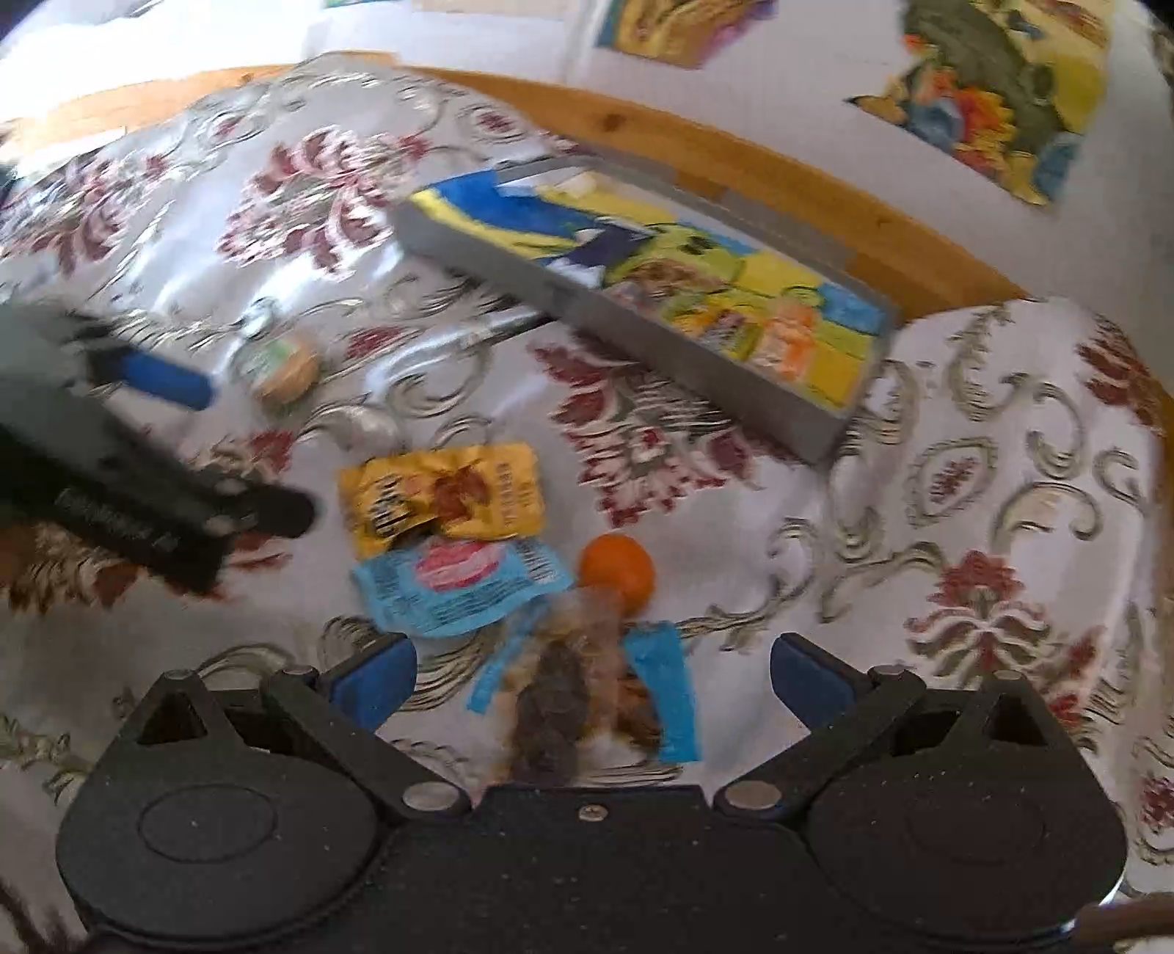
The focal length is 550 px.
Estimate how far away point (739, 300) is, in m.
0.40
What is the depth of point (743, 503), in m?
0.27
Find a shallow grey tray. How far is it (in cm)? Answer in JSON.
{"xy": [752, 395], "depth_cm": 28.5}
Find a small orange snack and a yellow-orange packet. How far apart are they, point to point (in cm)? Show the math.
Small orange snack: at (613, 561), depth: about 24.9 cm
Yellow-orange packet: at (478, 492), depth: about 27.4 cm
Difference in the image plane: about 7.5 cm
Depth difference = 27.4 - 24.9 = 2.5 cm
Distance = sqrt(difference in the image plane^2 + depth difference^2) = sqrt(7.5^2 + 2.5^2) = 7.9 cm
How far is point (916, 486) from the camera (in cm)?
28.0
